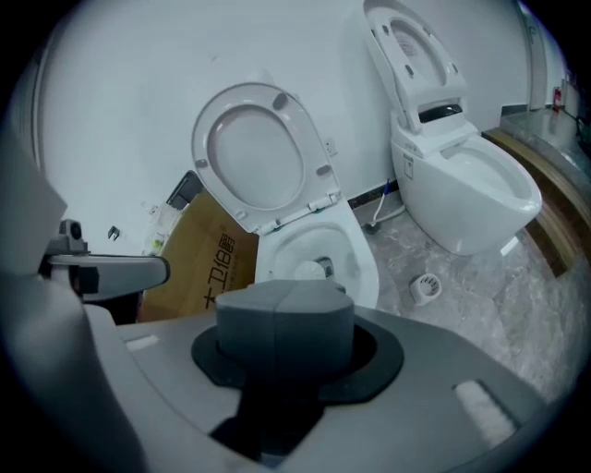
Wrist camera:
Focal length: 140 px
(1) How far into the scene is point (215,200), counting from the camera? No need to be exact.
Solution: 61 cm
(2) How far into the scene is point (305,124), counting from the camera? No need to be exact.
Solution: 27 cm
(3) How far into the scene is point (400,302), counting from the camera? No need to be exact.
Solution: 48 cm
